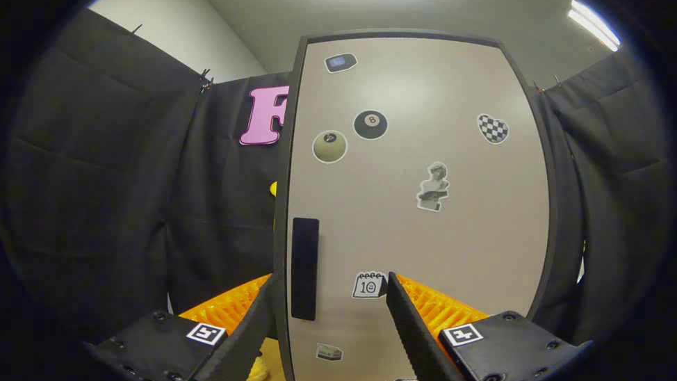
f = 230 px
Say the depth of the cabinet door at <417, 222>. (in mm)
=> 245 mm.
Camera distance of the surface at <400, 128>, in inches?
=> 10.3 in.
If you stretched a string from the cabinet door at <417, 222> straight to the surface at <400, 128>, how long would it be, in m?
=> 0.133 m.
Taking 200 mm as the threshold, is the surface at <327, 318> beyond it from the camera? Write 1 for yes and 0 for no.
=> 1
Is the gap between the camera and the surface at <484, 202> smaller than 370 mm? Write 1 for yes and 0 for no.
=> 1
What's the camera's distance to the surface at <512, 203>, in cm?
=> 21.6 cm.
